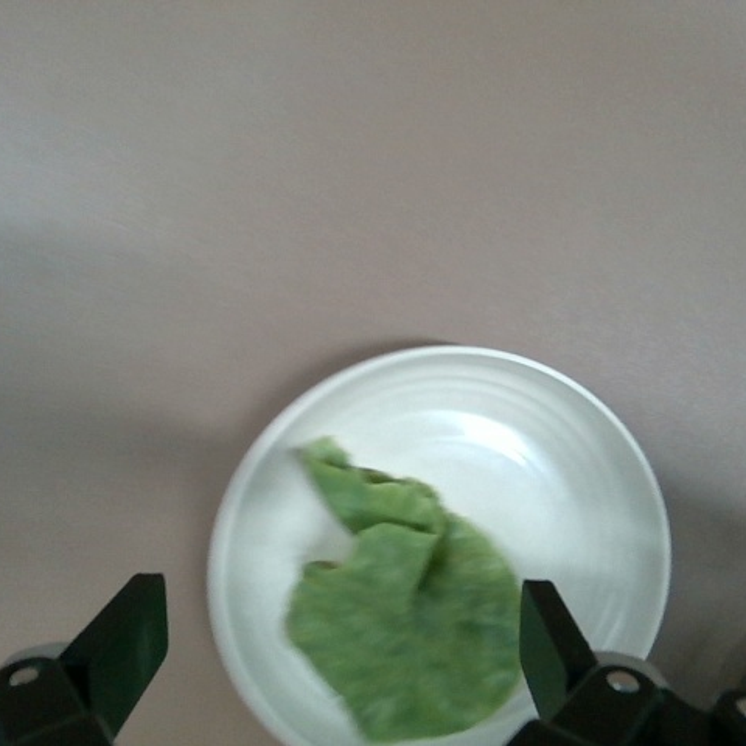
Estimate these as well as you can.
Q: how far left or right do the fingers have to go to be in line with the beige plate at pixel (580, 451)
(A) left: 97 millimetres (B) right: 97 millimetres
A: (B) right: 97 millimetres
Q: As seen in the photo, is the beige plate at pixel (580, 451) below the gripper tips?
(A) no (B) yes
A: (A) no
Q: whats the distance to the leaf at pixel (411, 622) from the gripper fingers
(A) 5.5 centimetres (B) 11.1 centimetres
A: (B) 11.1 centimetres
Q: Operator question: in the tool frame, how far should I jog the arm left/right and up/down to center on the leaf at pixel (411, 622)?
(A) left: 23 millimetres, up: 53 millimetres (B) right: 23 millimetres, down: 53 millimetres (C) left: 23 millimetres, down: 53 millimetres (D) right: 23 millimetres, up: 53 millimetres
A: (B) right: 23 millimetres, down: 53 millimetres
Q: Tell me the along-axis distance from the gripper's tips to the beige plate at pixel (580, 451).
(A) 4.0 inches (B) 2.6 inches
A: (A) 4.0 inches
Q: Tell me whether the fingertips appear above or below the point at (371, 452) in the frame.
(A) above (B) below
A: (B) below
